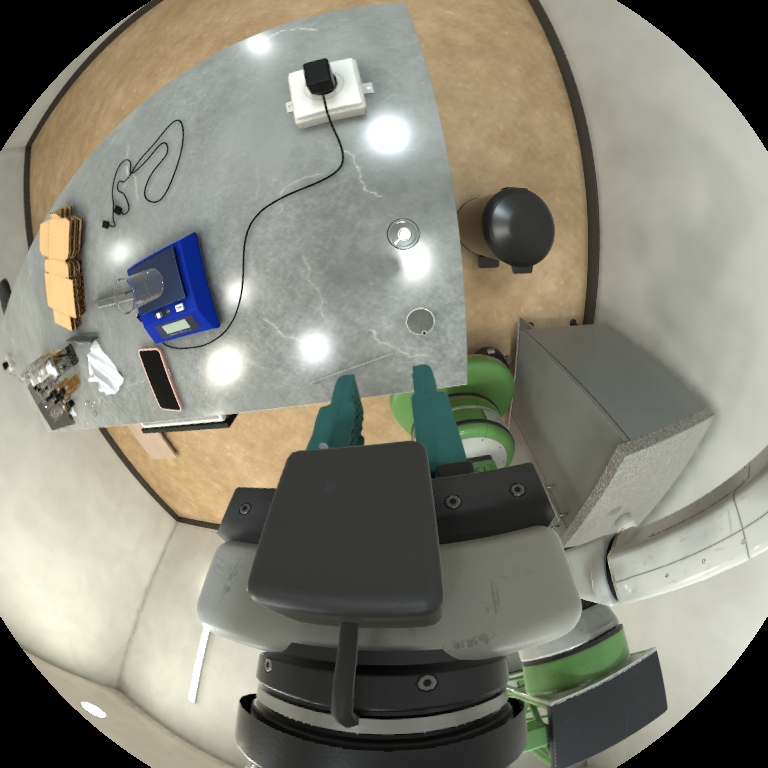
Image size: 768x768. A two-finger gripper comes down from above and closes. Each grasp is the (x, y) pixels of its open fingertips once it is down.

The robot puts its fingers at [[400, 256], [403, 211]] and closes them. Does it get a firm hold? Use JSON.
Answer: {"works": true}

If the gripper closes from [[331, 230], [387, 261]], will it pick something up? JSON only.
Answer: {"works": false, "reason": "misses"}

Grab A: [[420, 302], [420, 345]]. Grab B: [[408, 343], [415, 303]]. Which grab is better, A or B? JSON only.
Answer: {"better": "A", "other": "slips"}

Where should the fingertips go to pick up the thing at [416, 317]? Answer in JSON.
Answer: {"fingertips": [[418, 344], [425, 304]]}

